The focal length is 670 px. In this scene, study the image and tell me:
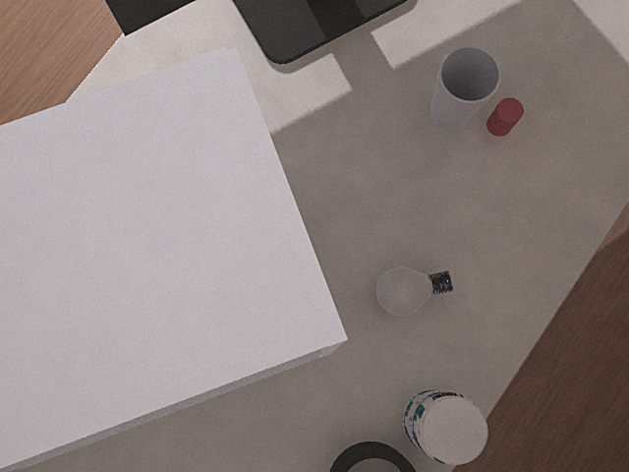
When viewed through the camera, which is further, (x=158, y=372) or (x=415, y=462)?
(x=415, y=462)

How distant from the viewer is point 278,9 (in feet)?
2.85

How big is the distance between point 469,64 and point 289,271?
48.1 centimetres

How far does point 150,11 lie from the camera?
0.75 metres

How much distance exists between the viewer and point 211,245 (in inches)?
15.81

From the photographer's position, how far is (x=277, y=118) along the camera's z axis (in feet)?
2.79

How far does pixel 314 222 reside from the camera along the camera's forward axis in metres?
0.82

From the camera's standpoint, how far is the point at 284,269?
0.40m

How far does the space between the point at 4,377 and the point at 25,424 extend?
0.03m

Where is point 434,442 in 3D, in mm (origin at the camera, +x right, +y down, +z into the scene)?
(117, 201, 652)

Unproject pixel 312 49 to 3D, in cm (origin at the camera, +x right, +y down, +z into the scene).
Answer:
(-0.3, -24.2, 86.3)

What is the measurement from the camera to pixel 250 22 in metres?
0.87

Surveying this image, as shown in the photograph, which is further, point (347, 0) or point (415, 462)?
point (347, 0)

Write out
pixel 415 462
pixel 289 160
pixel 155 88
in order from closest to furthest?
pixel 155 88 < pixel 415 462 < pixel 289 160

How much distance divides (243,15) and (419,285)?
1.379 feet

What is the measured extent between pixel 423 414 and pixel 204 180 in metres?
0.38

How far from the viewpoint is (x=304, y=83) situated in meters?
0.86
